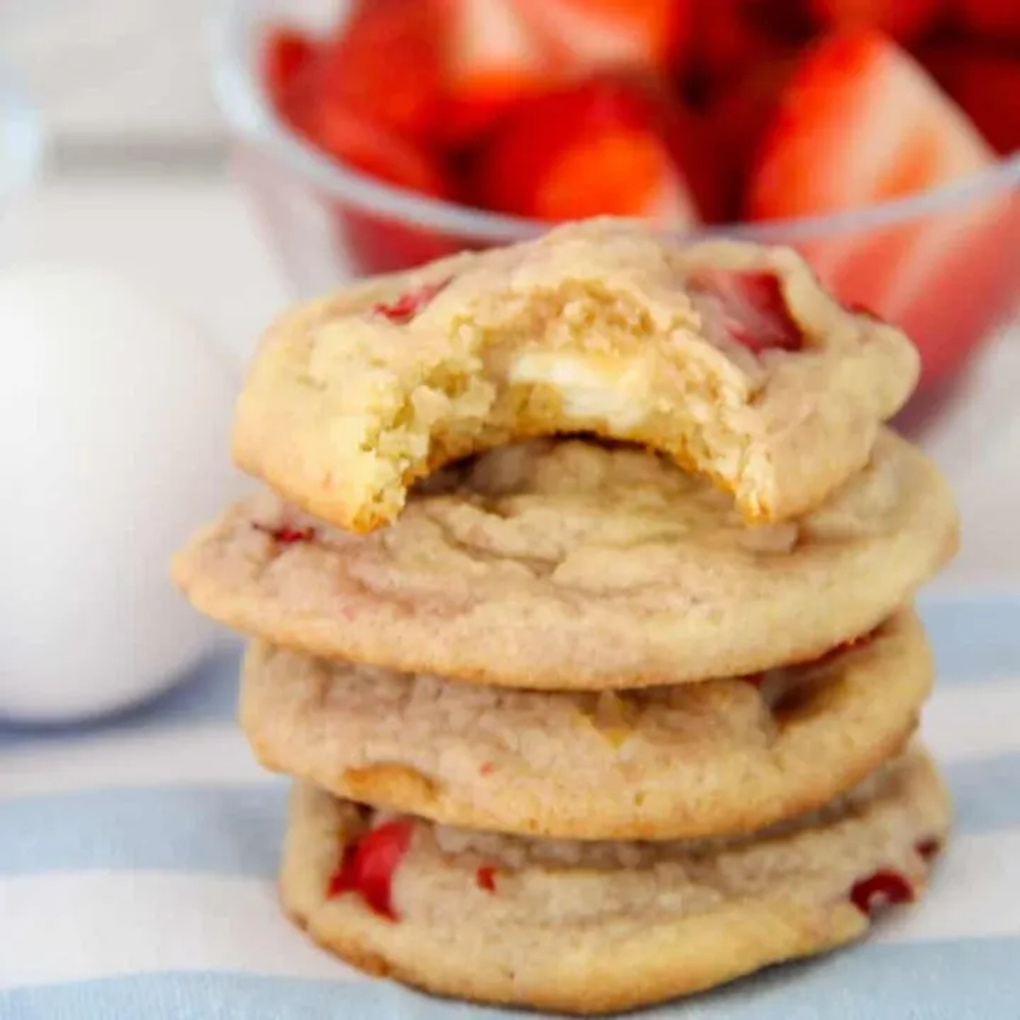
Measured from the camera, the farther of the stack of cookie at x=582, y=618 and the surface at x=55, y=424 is the surface at x=55, y=424.
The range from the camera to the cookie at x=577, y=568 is 22.5 cm.
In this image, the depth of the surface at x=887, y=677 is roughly 23.9 cm.
